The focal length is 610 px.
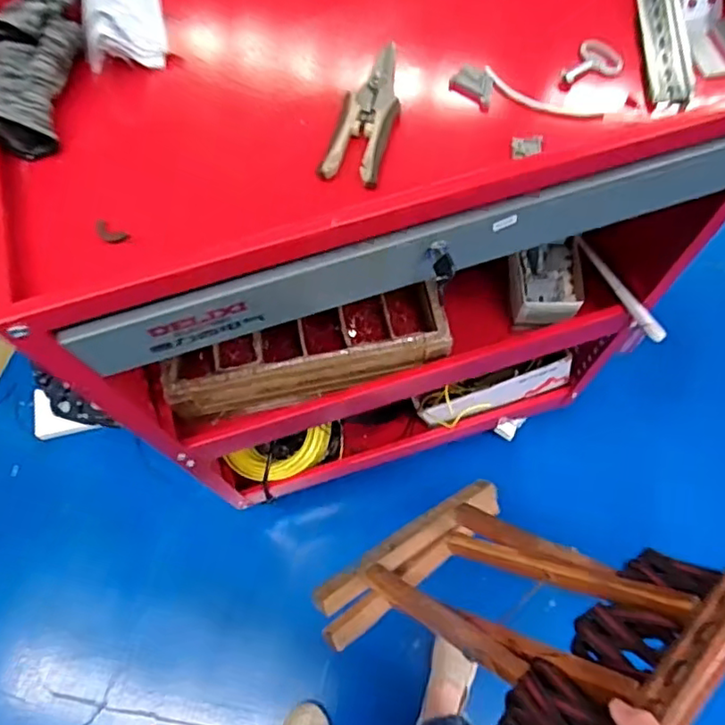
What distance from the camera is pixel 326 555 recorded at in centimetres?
122.5

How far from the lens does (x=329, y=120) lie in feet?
1.797

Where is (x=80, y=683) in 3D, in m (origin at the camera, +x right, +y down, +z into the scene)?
(-0.542, 0.617, 1.169)

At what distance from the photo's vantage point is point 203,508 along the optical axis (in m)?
1.284

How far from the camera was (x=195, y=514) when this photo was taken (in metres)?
1.284

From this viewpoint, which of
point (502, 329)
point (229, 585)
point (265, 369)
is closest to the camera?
point (265, 369)

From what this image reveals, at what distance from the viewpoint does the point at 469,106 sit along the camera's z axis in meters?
0.553

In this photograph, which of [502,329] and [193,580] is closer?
[502,329]

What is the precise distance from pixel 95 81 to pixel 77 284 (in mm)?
217

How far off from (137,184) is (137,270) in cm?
9.0

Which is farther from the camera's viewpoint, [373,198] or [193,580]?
[193,580]

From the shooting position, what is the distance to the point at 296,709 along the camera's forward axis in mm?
1137

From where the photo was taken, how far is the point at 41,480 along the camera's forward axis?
1.331 m

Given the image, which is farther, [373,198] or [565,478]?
[565,478]

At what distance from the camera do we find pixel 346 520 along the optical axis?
4.048ft

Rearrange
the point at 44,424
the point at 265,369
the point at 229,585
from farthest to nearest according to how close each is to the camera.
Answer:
the point at 44,424 → the point at 229,585 → the point at 265,369

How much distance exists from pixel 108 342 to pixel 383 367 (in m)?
0.406

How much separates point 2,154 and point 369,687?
3.437 feet

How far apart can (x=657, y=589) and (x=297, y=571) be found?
78.4 cm

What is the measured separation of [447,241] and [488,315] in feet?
1.235

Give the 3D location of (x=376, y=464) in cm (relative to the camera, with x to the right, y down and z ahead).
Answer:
(2.8, 20.5, 121.9)

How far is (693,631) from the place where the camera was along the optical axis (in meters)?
0.513

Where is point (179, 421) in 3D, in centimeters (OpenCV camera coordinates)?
(-26.2, 8.5, 87.1)
